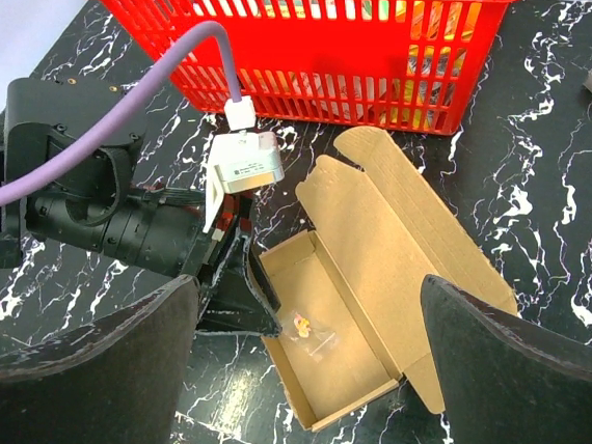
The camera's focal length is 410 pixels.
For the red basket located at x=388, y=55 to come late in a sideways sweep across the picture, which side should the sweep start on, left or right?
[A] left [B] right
A
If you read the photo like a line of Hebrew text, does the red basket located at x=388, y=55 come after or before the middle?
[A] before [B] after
A
